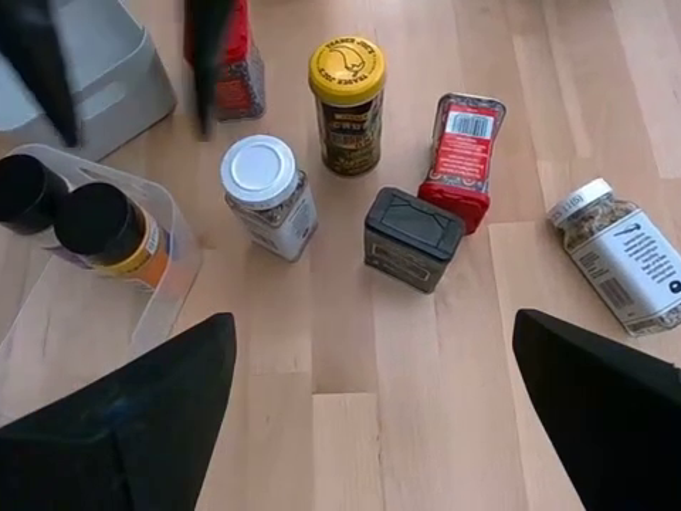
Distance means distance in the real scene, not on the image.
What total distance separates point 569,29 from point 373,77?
0.827 feet

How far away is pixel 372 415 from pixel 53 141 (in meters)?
0.32

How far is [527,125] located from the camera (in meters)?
0.39

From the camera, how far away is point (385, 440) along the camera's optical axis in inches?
12.60

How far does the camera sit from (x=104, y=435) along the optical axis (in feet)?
0.18

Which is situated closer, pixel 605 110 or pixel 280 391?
pixel 280 391

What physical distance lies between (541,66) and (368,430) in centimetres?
34.3

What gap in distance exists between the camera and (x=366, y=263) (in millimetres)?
359

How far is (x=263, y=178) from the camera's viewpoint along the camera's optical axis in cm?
26.9

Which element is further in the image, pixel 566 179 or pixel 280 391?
pixel 566 179

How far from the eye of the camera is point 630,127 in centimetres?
38.8

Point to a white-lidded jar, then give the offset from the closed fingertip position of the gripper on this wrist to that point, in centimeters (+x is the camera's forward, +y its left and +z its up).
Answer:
(263,185), offset (15.8, 5.3, 5.9)

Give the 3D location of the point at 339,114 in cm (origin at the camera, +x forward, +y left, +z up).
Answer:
(30.4, 0.1, 9.3)

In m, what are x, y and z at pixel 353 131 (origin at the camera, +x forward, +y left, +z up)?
(0.322, -0.009, 0.087)

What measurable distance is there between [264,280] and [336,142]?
0.12 metres

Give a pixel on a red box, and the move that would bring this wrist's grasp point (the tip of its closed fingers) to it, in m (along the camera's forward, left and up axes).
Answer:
(461,142), offset (0.205, -0.075, 0.095)

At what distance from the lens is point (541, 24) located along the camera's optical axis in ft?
1.40

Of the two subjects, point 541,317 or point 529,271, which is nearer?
point 541,317

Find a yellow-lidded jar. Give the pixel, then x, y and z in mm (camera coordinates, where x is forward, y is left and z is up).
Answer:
(348, 98), at (287, -5, 98)

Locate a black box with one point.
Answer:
(413,233)

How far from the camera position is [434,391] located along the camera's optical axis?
32.9cm
